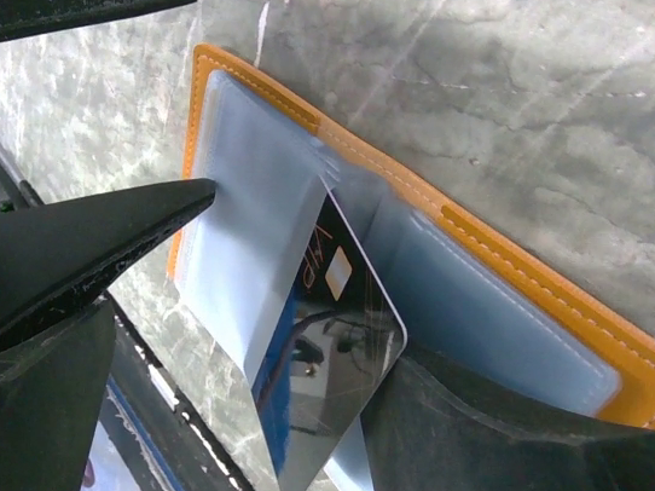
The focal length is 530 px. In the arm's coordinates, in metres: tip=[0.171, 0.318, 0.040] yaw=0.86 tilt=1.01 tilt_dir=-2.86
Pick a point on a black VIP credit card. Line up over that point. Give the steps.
Black VIP credit card: at (341, 334)
Where the gripper would land: (275, 299)
Error right in the picture ≈ 0.031 m
Error up in the picture ≈ 0.004 m
Picture right, in the arm's axes = (cos(yaw), sin(yaw)) = (cos(0.86), sin(0.86)) = (0.652, 0.758)
Picture up, in the arm's axes = (-sin(yaw), cos(yaw)) = (-0.758, 0.652)
Move = error right * picture right + error up * picture up = 0.031 * (0.652, 0.758) + 0.004 * (-0.758, 0.652) = (0.017, 0.026) m
Target = tip + move = (0.171, 0.318) + (0.017, 0.026) = (0.188, 0.344) m
Distance to move = sqrt(0.017^2 + 0.026^2) = 0.031 m
Lined up before moving (within 0.02 m)? 0.031 >= 0.02, so no
